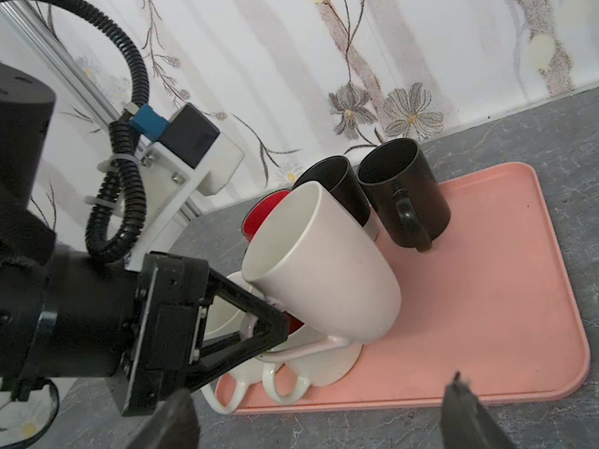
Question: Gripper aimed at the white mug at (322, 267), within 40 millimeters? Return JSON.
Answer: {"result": false}

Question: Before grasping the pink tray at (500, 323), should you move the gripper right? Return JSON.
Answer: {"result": true}

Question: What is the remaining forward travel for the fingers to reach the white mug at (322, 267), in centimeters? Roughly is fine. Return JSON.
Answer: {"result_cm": 14}

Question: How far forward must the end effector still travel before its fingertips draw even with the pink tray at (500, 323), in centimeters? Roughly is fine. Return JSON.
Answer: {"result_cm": 20}

